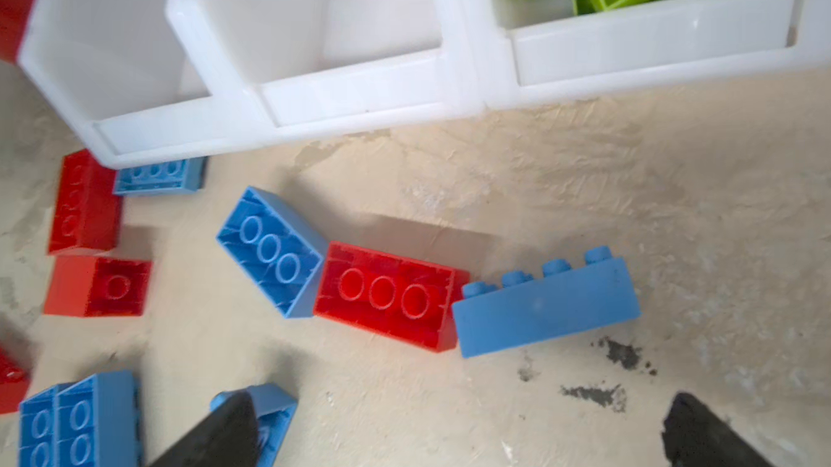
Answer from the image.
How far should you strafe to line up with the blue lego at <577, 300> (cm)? 4.1 cm right
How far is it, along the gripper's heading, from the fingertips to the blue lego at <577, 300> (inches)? 1.9 in
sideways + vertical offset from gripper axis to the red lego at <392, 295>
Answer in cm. 2.8 cm left, then 3.3 cm down
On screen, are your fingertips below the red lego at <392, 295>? yes
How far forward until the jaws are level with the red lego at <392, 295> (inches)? 3.2 in
